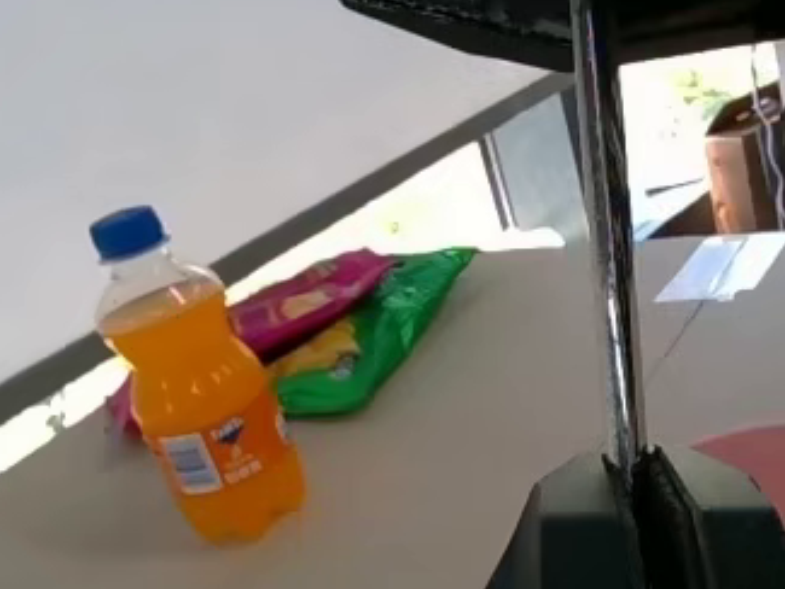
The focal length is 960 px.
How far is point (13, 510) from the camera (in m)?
0.546
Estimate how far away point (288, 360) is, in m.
0.583
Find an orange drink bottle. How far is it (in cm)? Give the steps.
Position in the image: (199, 399)
Endpoints: (111, 216), (268, 529)
Size in the image = √((268 - 111)² + (529 - 216)²) = 350 px
Actual size ≈ 16.2 cm
Distance = focal length · actual size / size in the image = 960 · 16.2 / 350 = 44.4 cm
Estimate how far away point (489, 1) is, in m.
0.113
